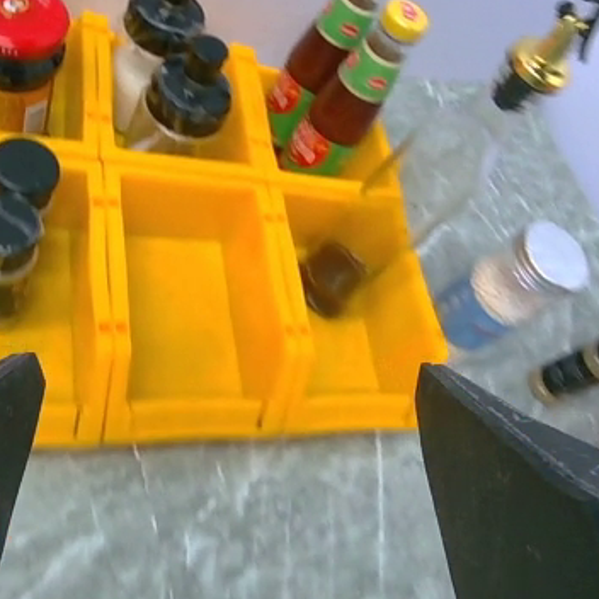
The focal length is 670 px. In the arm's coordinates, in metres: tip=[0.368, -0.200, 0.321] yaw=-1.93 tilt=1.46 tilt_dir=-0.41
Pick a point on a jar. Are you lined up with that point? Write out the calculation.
Jar: at (9, 17)
Spot straight below the gripper: (43, 580)
Offset right in the image ~ -0.089 m
Offset up in the image ~ 0.277 m
Image right, in the arm's axes = (cos(yaw), sin(yaw)) = (cos(-1.93), sin(-1.93)) = (-0.352, -0.936)
Image up, in the arm's axes = (-sin(yaw), cos(yaw)) = (0.936, -0.352)
Move = offset right * image right + offset up * image up = -0.089 * (-0.352, -0.936) + 0.277 * (0.936, -0.352) = (0.291, -0.014) m
Goal = tip + move = (0.368, -0.200) + (0.291, -0.014) = (0.659, -0.214) m
Distance to move = sqrt(0.291**2 + (-0.014)**2) = 0.291 m
Lined up (within 0.02 m)? 0.291 >= 0.02, so no
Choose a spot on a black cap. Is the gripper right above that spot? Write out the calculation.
Black cap: at (24, 167)
Spot straight below the gripper: (43, 580)
Offset right in the image ~ -0.062 m
Offset up in the image ~ 0.201 m
Image right, in the arm's axes = (cos(yaw), sin(yaw)) = (cos(-1.93), sin(-1.93)) = (-0.352, -0.936)
Image up, in the arm's axes = (-sin(yaw), cos(yaw)) = (0.936, -0.352)
Move = offset right * image right + offset up * image up = -0.062 * (-0.352, -0.936) + 0.201 * (0.936, -0.352) = (0.210, -0.013) m
Goal = tip + move = (0.368, -0.200) + (0.210, -0.013) = (0.578, -0.213) m
Distance to move = sqrt(0.210**2 + (-0.013)**2) = 0.210 m
Lined up (within 0.02 m)? 0.210 >= 0.02, so no
